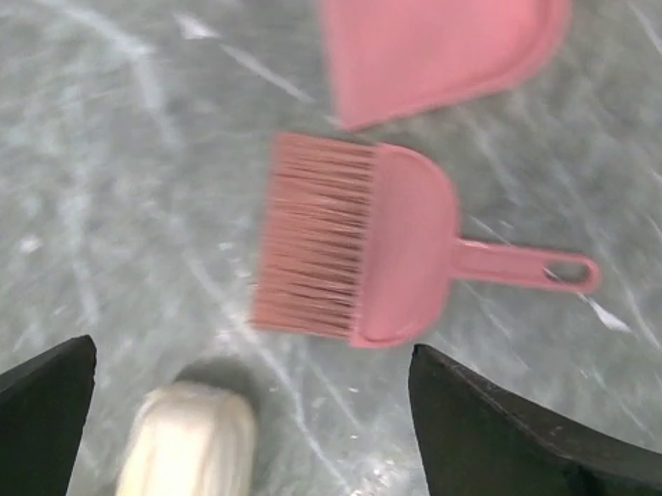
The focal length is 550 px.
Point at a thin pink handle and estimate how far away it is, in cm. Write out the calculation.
Pixel: (532, 268)
Opposite edges: (452, 258), (599, 276)
Span in the image = √((599 − 452)² + (276 − 258)²) = 148 px
Physical span ≈ 8.3 cm
Distance from the camera = focal length × physical span ÷ span in the image = 550 × 8.3 ÷ 148 = 30.8 cm
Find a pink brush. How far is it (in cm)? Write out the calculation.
Pixel: (363, 250)
Opposite edges: (263, 231), (600, 275)
Span in the image = √((600 − 263)² + (275 − 231)²) = 340 px
Physical span ≈ 19.7 cm
Distance from the camera = focal length × physical span ÷ span in the image = 550 × 19.7 ÷ 340 = 31.9 cm
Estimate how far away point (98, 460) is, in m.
0.372
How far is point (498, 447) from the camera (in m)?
0.088
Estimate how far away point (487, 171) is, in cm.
31.7
